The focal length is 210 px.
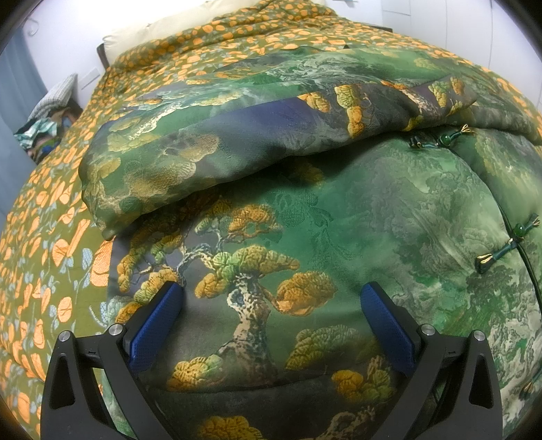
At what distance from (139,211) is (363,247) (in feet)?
0.391

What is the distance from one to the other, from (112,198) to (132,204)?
14 mm

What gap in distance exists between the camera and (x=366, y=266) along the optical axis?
97 millimetres

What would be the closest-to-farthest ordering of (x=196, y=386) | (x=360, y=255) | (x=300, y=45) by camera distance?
(x=196, y=386) → (x=360, y=255) → (x=300, y=45)

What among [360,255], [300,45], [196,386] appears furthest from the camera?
[300,45]

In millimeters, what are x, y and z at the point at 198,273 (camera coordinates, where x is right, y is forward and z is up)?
(-36, 100, -26)

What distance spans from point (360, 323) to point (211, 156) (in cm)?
10.9

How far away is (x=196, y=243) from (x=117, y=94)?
1.311 metres

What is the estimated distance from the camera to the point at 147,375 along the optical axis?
0.068 m

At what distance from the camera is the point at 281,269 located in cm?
9.9

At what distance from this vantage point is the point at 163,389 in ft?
0.219

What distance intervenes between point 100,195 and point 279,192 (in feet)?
0.346

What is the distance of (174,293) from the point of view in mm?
88

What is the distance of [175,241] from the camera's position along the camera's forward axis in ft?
0.367

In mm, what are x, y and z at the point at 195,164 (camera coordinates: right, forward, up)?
(-39, 104, 29)

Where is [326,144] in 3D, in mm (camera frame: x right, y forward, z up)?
(33, 119, 45)

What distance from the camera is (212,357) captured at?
3.01 inches

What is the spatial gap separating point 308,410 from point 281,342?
0.113 feet

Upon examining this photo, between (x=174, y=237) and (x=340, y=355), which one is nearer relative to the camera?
(x=340, y=355)

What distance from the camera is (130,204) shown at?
0.097 meters

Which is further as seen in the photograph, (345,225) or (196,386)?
(345,225)

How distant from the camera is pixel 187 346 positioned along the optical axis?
3.13 inches

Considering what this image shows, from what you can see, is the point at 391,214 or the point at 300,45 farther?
the point at 300,45
